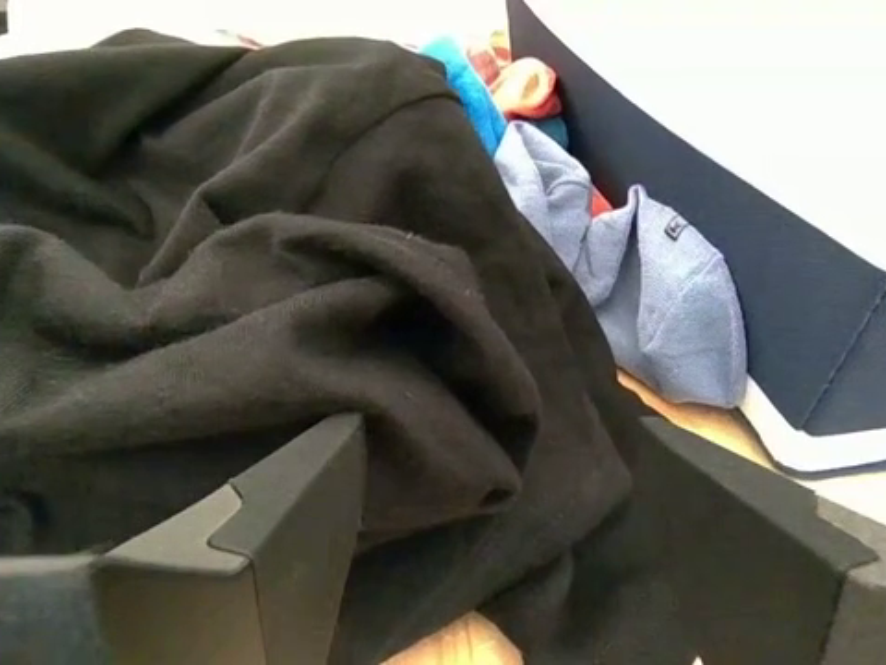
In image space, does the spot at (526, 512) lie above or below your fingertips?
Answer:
The spot at (526, 512) appears below the fingertips in the image.
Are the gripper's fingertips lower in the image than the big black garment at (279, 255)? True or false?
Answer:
True.
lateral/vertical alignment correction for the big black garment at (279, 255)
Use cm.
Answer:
You'd go 4.8 cm to the left and 2.6 cm up.
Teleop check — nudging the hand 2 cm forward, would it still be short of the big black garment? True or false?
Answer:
True.
